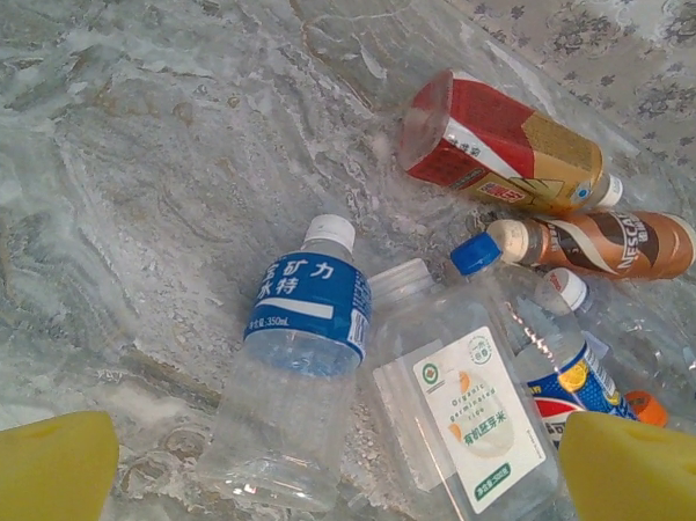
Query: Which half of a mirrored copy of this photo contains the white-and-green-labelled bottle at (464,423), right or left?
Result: Left.
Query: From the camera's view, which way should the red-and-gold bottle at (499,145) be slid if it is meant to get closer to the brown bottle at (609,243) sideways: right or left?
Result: Right.
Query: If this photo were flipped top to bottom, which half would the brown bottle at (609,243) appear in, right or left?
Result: Right.
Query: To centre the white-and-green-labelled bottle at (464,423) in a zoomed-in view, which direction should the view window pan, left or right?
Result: Right.
